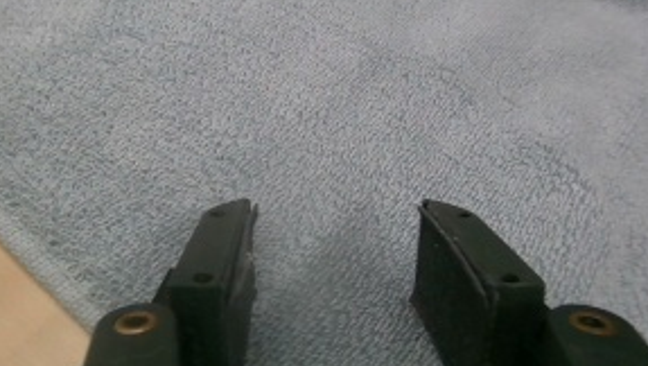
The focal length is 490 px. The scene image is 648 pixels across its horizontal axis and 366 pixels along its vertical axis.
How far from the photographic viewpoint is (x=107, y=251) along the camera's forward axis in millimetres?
107

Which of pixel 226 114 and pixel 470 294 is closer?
pixel 470 294

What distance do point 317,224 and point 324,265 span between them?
13 mm

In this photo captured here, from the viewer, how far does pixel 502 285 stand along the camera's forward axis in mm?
73

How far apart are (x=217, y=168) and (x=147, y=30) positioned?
0.218ft

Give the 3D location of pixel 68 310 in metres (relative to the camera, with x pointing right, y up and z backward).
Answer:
(-0.051, -0.026, -0.093)

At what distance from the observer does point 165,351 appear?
6.1cm

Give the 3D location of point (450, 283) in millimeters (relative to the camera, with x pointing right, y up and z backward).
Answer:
(22, -18, -87)

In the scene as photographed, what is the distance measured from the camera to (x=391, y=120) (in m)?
0.165

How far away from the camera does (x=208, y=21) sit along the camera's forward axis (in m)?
0.176

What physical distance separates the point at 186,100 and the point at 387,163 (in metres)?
0.066

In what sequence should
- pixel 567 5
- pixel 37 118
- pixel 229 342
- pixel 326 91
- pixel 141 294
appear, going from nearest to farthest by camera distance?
pixel 229 342 → pixel 141 294 → pixel 37 118 → pixel 326 91 → pixel 567 5

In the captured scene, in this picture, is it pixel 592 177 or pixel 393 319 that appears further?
pixel 592 177

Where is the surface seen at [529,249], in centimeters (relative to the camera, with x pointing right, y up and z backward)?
(5.5, -1.8, -13.5)

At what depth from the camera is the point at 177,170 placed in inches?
5.19

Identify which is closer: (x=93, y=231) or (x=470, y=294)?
(x=470, y=294)

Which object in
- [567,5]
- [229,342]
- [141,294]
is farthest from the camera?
[567,5]

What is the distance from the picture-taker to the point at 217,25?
17.6cm

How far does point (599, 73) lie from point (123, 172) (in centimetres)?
17.6

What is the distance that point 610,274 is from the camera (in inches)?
5.27

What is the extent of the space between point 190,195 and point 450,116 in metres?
0.092

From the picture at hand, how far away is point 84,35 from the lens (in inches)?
6.38

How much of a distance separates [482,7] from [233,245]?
16.6 cm
